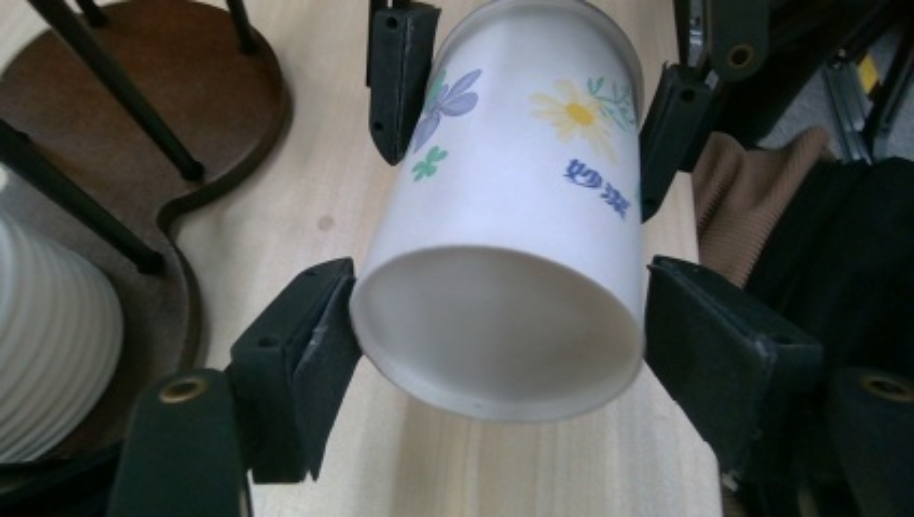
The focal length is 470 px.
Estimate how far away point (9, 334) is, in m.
0.104
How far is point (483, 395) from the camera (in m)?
0.100
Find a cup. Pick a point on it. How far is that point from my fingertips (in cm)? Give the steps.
Where the fingertips would meet: at (497, 289), depth ≈ 11.4 cm
Cup: at (496, 309), depth ≈ 8.1 cm
Ahead = object depth - fingertip depth = 8.1 - 11.4 = -3.3 cm
Right of the fingertips ≈ -0.3 cm
Down from the fingertips ≈ 0.1 cm
Distance = √(ahead² + right² + down²) = √((-3.3)² + (-0.3)² + 0.1²) = 3.3 cm
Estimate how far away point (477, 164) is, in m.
0.080
